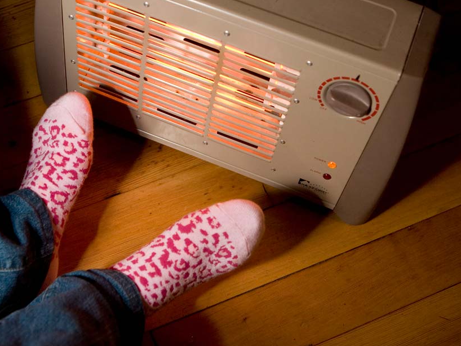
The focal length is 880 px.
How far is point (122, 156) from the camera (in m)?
1.224
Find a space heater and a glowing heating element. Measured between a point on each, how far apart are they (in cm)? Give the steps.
Space heater: pixel (231, 53), depth ≈ 96.9 cm
Glowing heating element: pixel (181, 77), depth ≈ 102.1 cm
Gap in the image plane ≈ 5.9 cm
Depth gap = 102.1 - 96.9 = 5.2 cm
Straight-line distance = sqrt(gap in the image plane^2 + depth gap^2) = sqrt(5.9^2 + 5.2^2) = 7.9 cm
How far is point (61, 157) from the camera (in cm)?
112.8
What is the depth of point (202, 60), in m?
0.988
